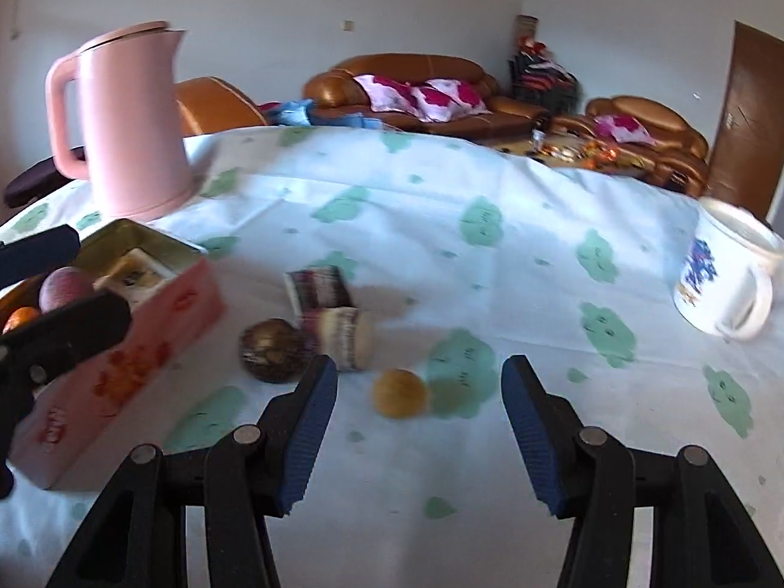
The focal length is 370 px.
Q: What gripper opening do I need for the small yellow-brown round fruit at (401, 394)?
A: 1.1 inches.
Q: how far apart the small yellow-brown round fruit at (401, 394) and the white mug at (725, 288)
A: 10.5 inches.
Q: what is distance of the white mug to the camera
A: 8.8 inches.
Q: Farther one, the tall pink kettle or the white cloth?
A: The tall pink kettle.
